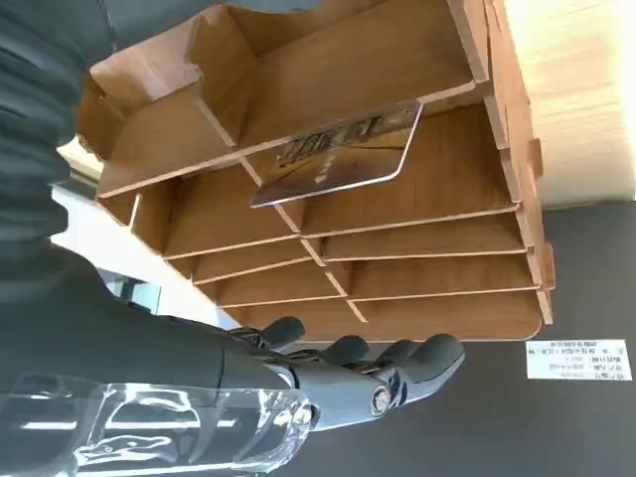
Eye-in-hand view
From the camera's viewpoint, the farther of the surface at (388,272) and the silvery card @ (338,160) is the surface at (388,272).
Comparing the rack @ (413,70) and the surface at (181,262), the more distant object is the surface at (181,262).
The surface at (595,347) appears at a camera distance of 28.5 cm.
Comparing how far the surface at (181,171) and the surface at (124,199) are from the camera, the farther is the surface at (124,199).
The surface at (513,286) is at a depth of 19.2 cm.
In camera coordinates, the surface at (307,311) has a depth of 28.6 cm.
